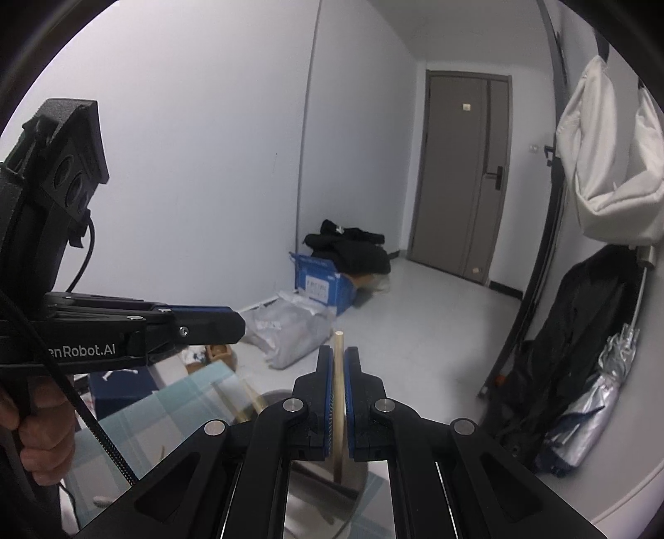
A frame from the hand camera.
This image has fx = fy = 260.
**Question:** Of the spot at pixel (123,265) and the spot at pixel (523,422), which is a longer way from the camera?
**Answer:** The spot at pixel (123,265)

**Question:** Of the spot at pixel (377,226) and the spot at pixel (359,327), which is a longer way from the camera?
**Answer:** The spot at pixel (377,226)

**Question:** Of the spot at pixel (464,346) and the spot at pixel (172,168), which is a longer way from the camera?
**Answer:** The spot at pixel (464,346)

**Question:** Work out how far the spot at pixel (408,307) is from the camera's viewpoint.
**Answer:** ~5.3 feet

**Question:** Work out how far the spot at pixel (464,346) is from the spot at pixel (359,327).
**Answer:** ~1.9 feet

